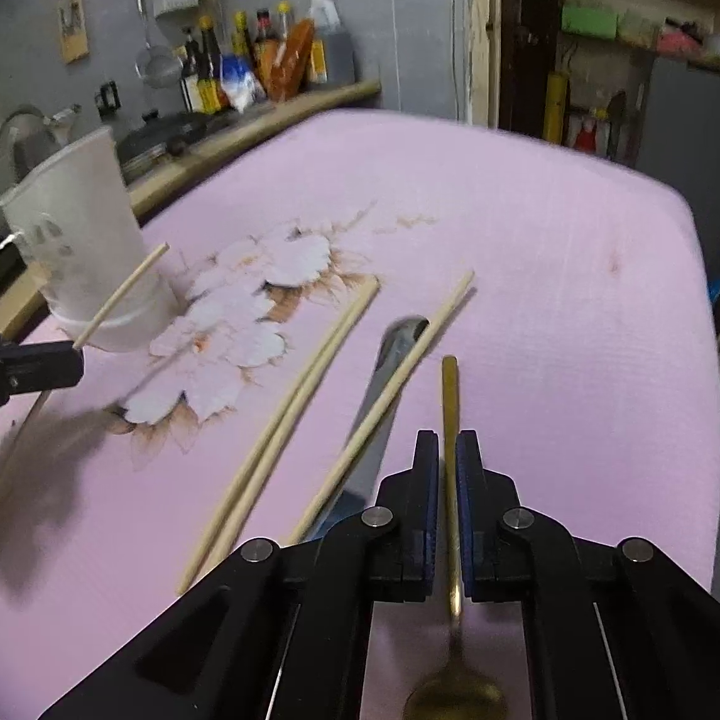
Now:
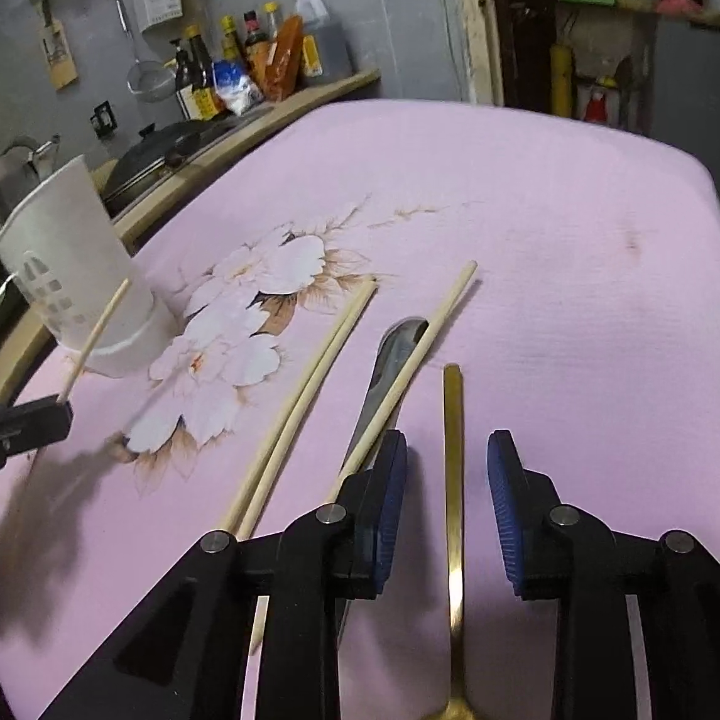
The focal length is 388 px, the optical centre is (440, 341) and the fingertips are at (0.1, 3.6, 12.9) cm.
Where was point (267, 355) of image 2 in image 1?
[272, 340]
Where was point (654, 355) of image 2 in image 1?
[629, 364]
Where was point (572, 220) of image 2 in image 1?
[560, 240]
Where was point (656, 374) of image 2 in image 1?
[631, 381]
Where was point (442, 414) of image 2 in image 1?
[439, 404]
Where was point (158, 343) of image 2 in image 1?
[159, 322]
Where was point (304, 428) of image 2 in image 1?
[307, 412]
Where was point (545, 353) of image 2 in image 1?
[533, 356]
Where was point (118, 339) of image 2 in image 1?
[120, 313]
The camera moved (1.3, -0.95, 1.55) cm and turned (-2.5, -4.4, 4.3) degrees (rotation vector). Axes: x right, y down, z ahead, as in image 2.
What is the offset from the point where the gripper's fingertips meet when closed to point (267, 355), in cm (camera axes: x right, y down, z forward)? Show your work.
Match in image 1: (272, 340)
Lens distortion: small
Without the rotation = (272, 340) rotated by (2.5, 4.4, -4.3) degrees = (306, 334)
Parallax in x = 306 - 267 = 39 px
Pixels from centre = 306 - 440 = -134 px
Depth = (focal length * move right - pixels from centre * move ahead) / parallax = (388 * 1.3 - (-134) * 1.55) / 39 = (504.4 - (-207.7)) / 39 = 712.1 / 39 = 18.3 cm
Right of the camera ~ -8.8 cm
Down from the camera ~ 0.7 cm
Offset = (right, down, depth) - fingertips = (-8.8, 0.7, 18.3) - (0.1, 3.6, 12.9) = (-8.9, -2.9, 5.4) cm
Would the fingertips close on that exact spot? no
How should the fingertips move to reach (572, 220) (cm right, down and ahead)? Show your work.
Match in image 1: (560, 240)
Lens distortion: too large to triangulate
Depth by eye ~ 21.0 cm
Right of the camera ~ 7.7 cm
Down from the camera ~ -7.1 cm
Offset = (right, down, depth) - fingertips = (7.7, -7.1, 21.0) - (0.1, 3.6, 12.9) = (7.6, -10.7, 8.1) cm
Would the fingertips close on that exact spot? no
